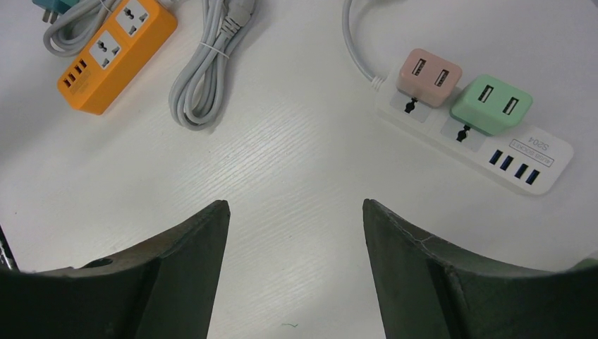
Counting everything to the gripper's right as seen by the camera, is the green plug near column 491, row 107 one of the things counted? yes
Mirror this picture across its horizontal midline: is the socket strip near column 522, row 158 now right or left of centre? right
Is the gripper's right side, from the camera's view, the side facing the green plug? yes
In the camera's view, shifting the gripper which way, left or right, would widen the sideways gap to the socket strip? left
